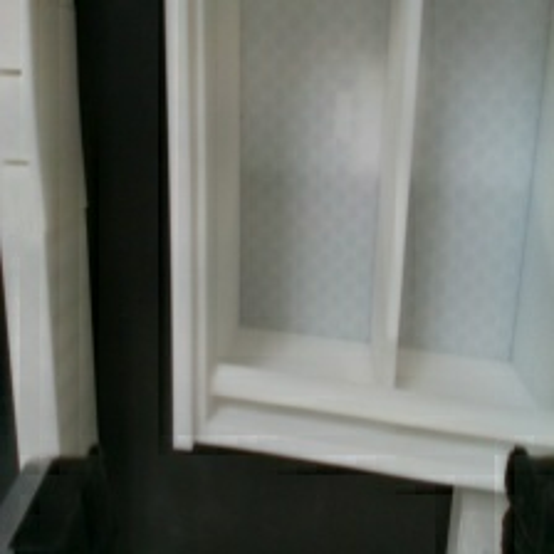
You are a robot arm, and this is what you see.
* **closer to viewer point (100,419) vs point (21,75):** Point (21,75)
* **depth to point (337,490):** 19cm
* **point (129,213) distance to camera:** 18cm
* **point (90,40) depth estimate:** 17cm
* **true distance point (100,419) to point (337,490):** 12cm
